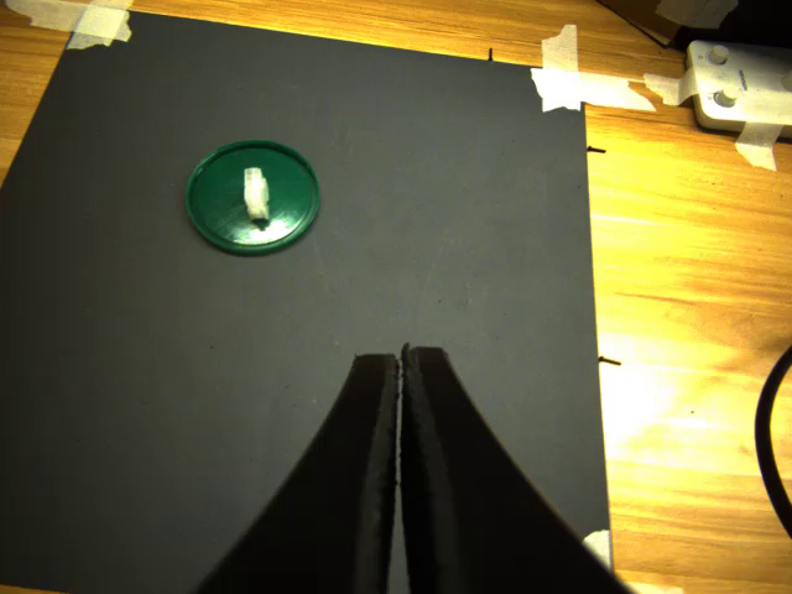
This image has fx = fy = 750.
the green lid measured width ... 0.07 meters
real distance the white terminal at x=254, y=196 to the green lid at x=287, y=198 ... 0.03 meters
